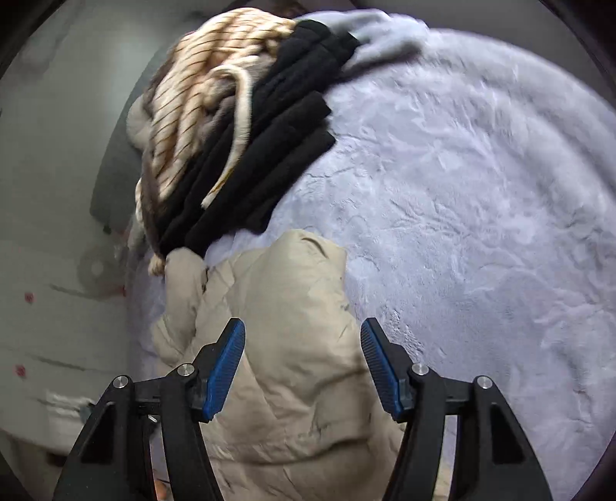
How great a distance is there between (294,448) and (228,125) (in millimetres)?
359

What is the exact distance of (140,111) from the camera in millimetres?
859

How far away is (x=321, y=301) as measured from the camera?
164mm

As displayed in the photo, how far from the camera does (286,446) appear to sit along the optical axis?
14.3 centimetres

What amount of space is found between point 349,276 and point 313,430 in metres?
0.124

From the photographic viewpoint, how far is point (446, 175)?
0.485 ft

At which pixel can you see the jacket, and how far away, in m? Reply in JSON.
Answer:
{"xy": [285, 293], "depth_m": 0.180}

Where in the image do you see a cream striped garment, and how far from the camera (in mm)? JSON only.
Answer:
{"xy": [192, 99], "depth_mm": 248}

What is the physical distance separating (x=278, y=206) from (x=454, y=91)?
0.243 meters

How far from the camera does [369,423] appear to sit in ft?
0.392

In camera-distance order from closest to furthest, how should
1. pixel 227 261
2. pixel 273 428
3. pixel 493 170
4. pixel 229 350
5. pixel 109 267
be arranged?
pixel 229 350
pixel 493 170
pixel 273 428
pixel 227 261
pixel 109 267

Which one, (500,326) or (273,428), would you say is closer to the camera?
(500,326)

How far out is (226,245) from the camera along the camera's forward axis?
0.343m

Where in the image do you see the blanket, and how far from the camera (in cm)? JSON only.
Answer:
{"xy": [481, 192], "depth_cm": 12.8}

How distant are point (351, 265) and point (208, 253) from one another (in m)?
0.257

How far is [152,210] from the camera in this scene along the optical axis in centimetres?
33.9

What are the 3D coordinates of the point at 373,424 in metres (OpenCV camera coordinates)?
(0.044, 0.100, 0.118)

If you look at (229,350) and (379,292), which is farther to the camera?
(379,292)

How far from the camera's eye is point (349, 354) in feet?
0.457

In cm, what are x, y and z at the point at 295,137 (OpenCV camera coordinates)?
(-0.9, -14.5, 24.8)
